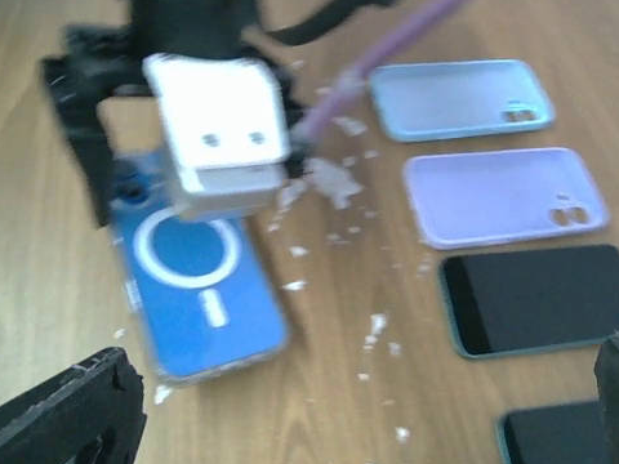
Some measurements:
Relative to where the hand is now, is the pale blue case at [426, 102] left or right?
Right.
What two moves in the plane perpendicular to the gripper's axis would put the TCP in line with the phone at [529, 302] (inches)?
4 in to the right, 5 in down.
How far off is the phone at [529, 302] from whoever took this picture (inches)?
~13 in.
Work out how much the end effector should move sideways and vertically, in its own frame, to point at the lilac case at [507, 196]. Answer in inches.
4 in to the right, 4 in down.
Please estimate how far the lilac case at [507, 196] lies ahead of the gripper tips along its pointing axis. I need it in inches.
~11 in.
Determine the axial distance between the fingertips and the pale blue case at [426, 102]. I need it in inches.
~14 in.
